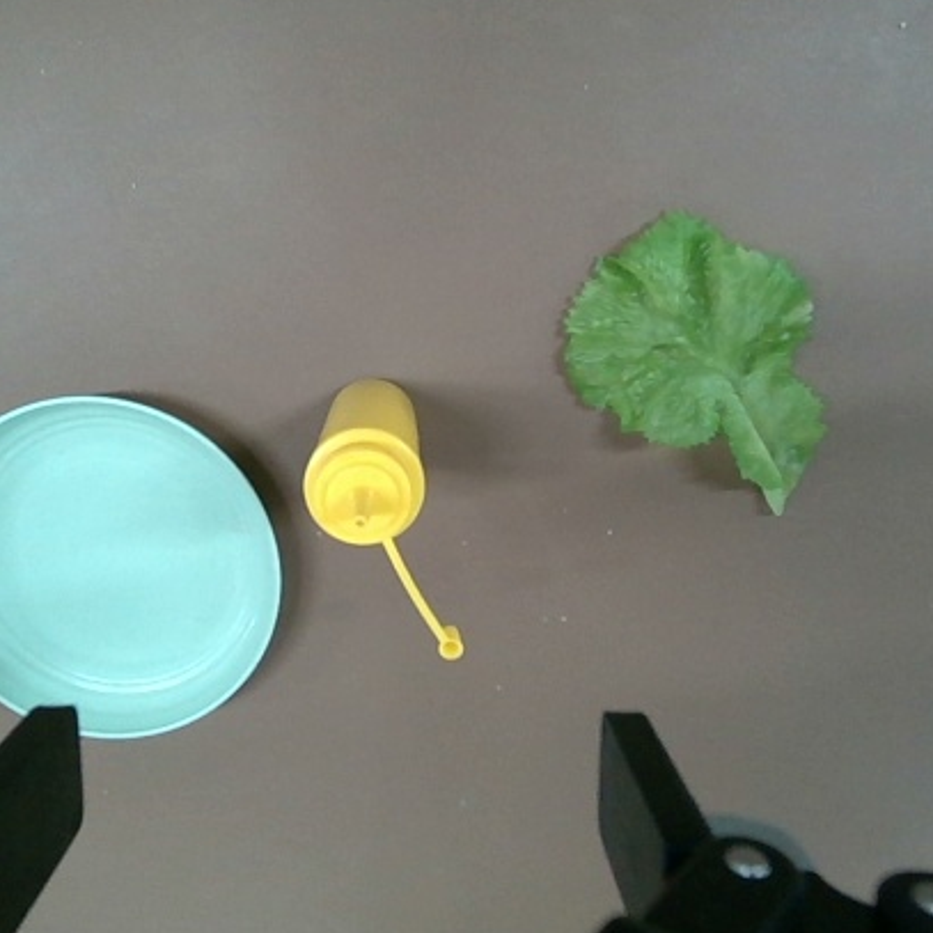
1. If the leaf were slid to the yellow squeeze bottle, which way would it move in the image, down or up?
down
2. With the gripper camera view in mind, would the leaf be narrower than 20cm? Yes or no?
Yes
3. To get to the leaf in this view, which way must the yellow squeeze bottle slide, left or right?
right
